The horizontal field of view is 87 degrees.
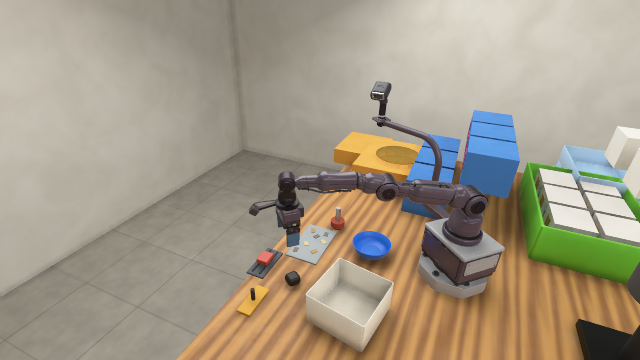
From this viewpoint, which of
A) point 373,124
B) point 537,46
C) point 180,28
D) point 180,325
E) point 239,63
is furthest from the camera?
point 239,63

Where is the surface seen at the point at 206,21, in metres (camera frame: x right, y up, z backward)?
(-1.032, 1.441, -3.092)

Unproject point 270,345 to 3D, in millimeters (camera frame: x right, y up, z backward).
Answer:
(-143, -477, -980)

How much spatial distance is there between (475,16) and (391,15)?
25.09 inches

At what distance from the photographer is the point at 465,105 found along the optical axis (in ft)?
9.349

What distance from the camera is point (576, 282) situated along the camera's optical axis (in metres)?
1.229

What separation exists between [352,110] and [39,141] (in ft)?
7.858

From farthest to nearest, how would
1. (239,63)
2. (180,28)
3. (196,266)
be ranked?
(239,63), (180,28), (196,266)

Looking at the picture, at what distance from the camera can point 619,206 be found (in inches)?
55.01

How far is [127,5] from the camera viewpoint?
7.825 feet

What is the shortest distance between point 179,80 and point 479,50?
2.481 meters

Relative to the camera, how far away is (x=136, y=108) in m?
2.626

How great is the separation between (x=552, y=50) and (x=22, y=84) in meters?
3.426

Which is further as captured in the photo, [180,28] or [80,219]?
[180,28]

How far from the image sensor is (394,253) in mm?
1343

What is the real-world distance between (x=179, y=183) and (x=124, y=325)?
155.0 cm

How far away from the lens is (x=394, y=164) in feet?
5.754

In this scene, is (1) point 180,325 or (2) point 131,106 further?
(2) point 131,106

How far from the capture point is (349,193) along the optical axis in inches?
68.52

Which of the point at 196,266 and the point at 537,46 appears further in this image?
the point at 537,46

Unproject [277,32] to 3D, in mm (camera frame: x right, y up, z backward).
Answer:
(-406, 1409, -3250)

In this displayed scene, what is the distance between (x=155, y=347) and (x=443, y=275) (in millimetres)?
1532

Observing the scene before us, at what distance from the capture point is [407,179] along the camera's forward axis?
5.016 feet
